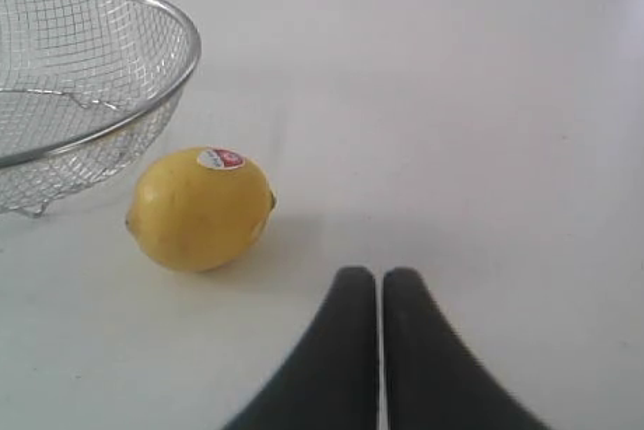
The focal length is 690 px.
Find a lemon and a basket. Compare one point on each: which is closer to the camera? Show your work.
Lemon: at (200, 206), depth ≈ 32.1 cm
Basket: at (184, 62), depth ≈ 39.3 cm
Comparison: 32.1 < 39.3
Closer: lemon
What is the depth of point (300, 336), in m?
0.319
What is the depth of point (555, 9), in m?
0.633
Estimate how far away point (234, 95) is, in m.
0.488
